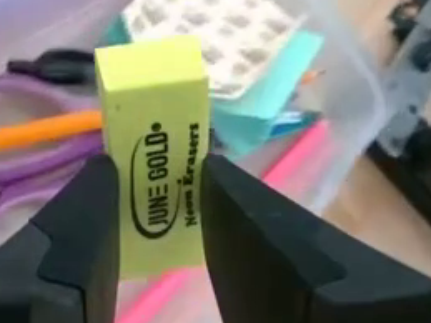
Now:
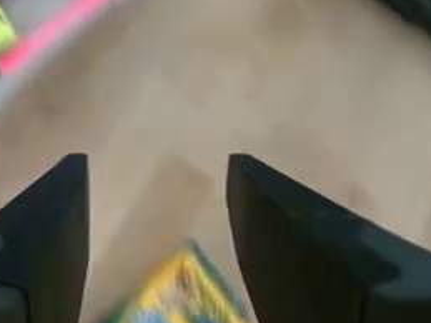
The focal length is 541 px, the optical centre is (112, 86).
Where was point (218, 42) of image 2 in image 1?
hidden
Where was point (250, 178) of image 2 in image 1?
on the gripper
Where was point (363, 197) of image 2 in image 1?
out of view
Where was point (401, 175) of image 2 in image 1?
out of view
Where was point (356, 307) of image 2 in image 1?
on the gripper
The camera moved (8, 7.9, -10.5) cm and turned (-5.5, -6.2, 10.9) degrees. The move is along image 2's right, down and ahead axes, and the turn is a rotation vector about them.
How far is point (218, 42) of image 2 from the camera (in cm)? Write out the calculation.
Same point in image 1: hidden, so can't triangulate
Depth by eye ≈ 50.6 cm
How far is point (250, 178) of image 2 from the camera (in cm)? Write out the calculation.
Same point in image 1: it moves with the camera, so can't triangulate
Depth by eye ≈ 9.3 cm
